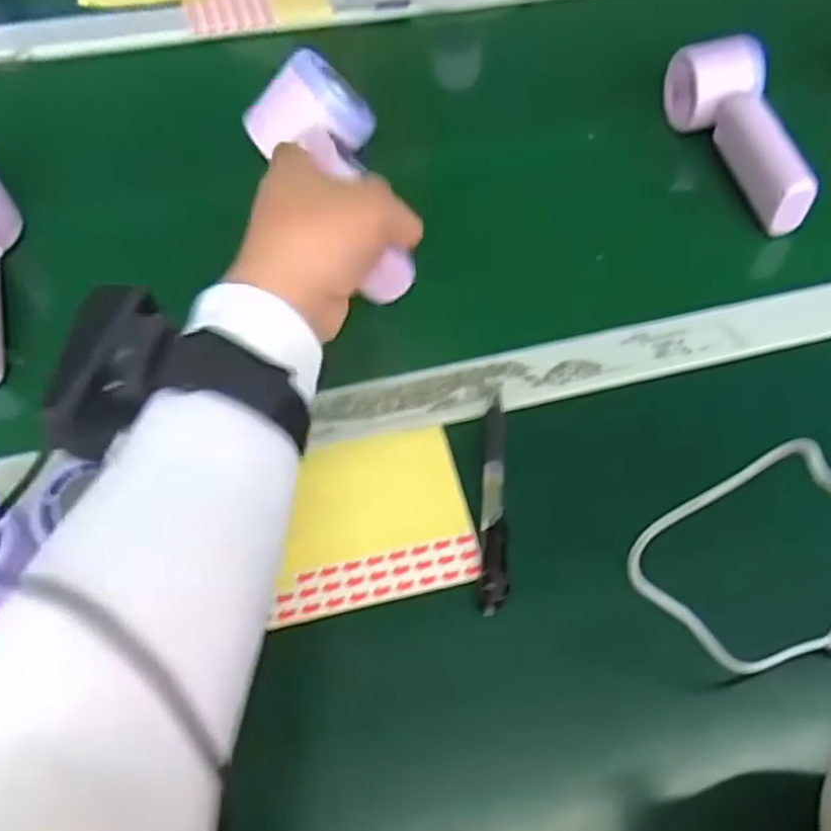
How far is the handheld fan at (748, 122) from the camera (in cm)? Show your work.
Edge pixels: (698, 43), (777, 237)
Actual size across the line of sight ≈ 15.3 cm
Apparent size = √((777 - 698)² + (237 - 43)²) = 209 px
Focal length ≈ 740 px
Depth = focal length × actual size / apparent size = 740 × 15.3 / 209 = 54.2 cm
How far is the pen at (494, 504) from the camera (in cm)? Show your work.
Edge pixels: (490, 404), (494, 615)
Actual size across the line of sight ≈ 11.6 cm
Apparent size = √((494 - 490)² + (615 - 404)²) = 211 px
Depth = focal length × actual size / apparent size = 740 × 11.6 / 211 = 40.7 cm
